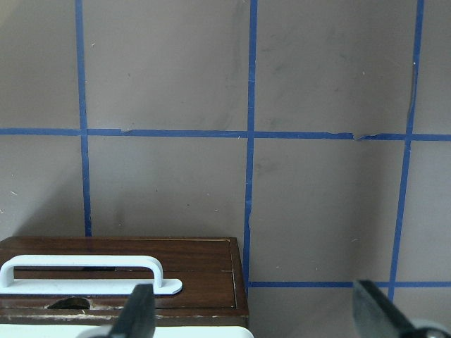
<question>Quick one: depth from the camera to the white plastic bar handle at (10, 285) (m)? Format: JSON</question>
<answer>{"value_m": 0.345}</answer>
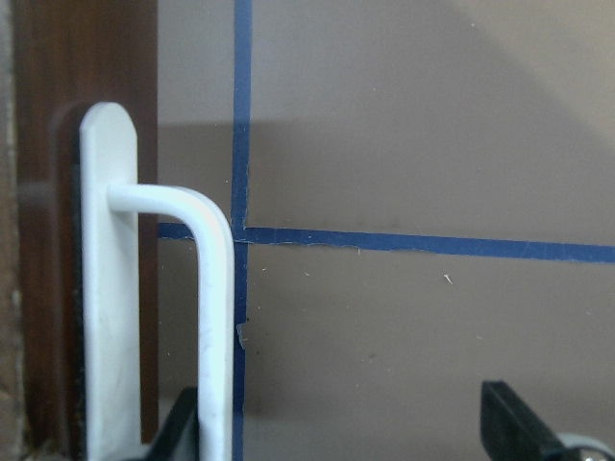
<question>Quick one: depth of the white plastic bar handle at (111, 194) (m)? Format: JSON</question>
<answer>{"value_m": 0.118}</answer>
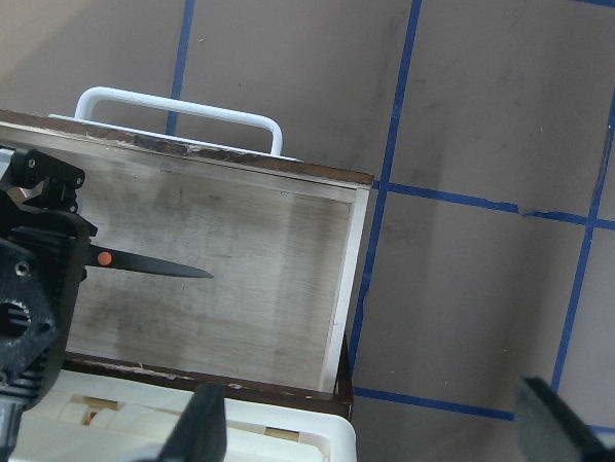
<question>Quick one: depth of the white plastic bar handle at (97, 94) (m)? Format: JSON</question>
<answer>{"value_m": 0.378}</answer>
